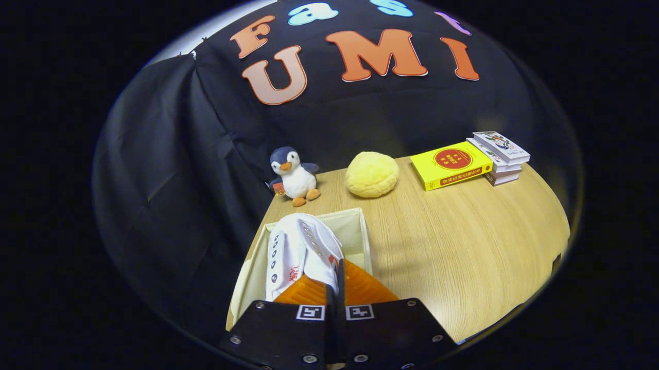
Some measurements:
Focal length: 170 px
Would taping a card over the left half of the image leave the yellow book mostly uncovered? yes
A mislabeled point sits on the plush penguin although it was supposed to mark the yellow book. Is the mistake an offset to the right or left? left
